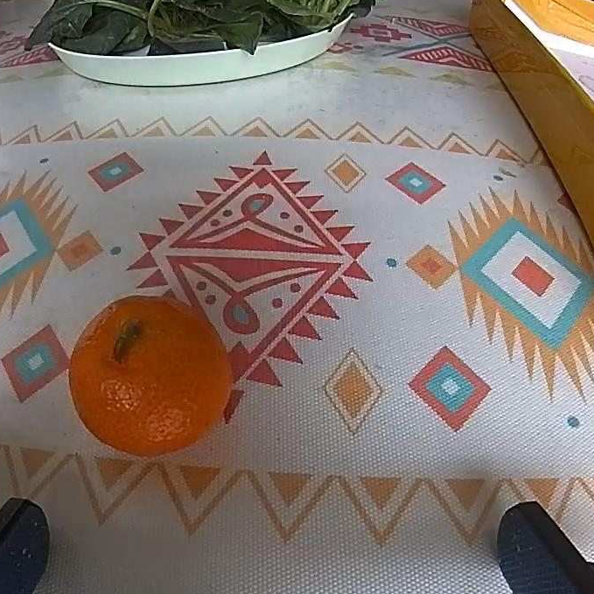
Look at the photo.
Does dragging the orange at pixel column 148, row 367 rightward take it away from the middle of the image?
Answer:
no
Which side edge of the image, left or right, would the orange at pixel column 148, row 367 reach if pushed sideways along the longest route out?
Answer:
right
